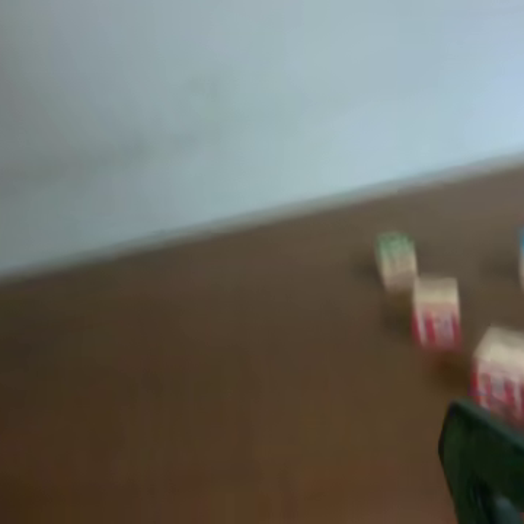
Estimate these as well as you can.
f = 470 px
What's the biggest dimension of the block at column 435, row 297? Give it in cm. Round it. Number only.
5
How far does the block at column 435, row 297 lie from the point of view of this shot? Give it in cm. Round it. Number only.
34
